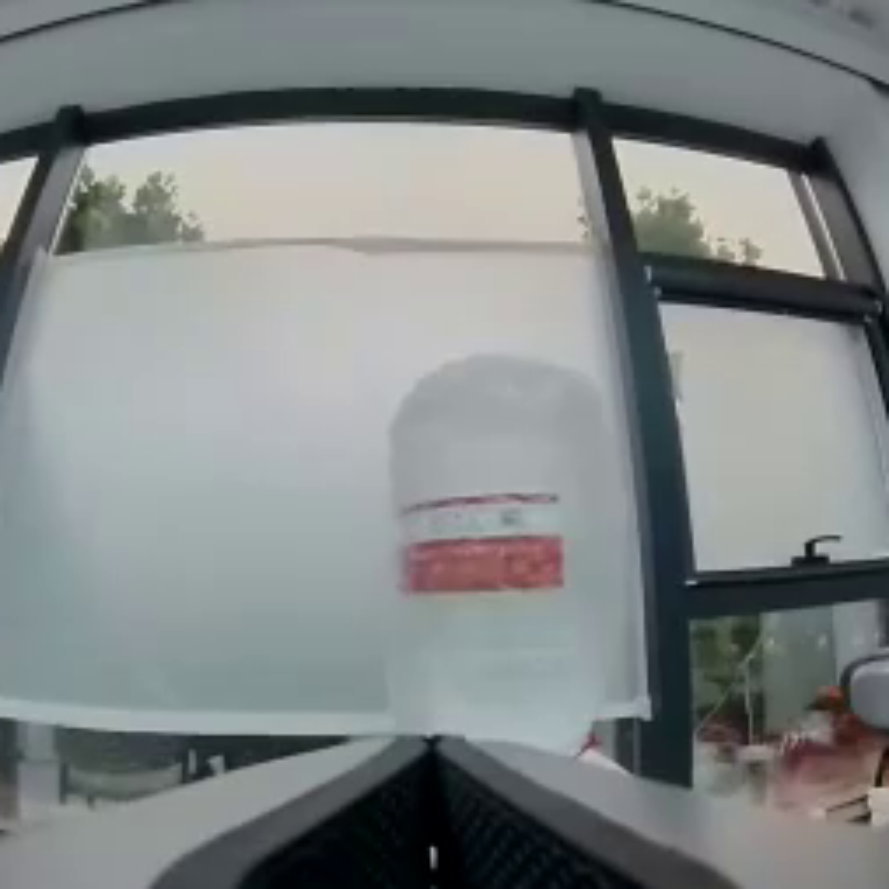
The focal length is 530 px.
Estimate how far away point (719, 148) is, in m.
1.440
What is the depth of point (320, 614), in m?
1.113
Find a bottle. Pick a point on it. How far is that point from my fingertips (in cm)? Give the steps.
Where the fingertips would meet: pixel (454, 728), depth ≈ 11.0 cm
Bottle: pixel (505, 642), depth ≈ 50.2 cm
Forward = object depth - fingertip depth = 50.2 - 11.0 = 39.2 cm
Right of the fingertips ≈ 7.8 cm
Down from the fingertips ≈ 10.0 cm
Distance = sqrt(forward^2 + right^2 + down^2) = sqrt(39.2^2 + 7.8^2 + 10.0^2) = 41.2 cm
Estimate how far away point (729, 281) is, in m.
1.247
